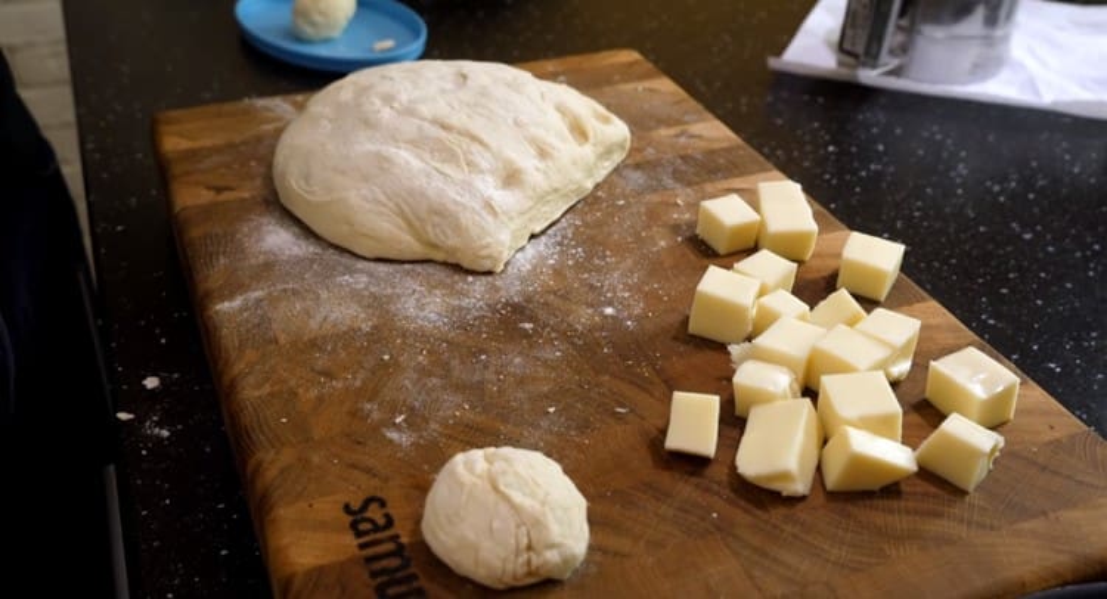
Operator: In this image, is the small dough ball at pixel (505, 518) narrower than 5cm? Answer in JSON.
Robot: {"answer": false}
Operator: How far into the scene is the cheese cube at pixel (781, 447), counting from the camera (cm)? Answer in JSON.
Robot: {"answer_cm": 66}
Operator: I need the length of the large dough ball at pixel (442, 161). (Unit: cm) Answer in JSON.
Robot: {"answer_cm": 19}
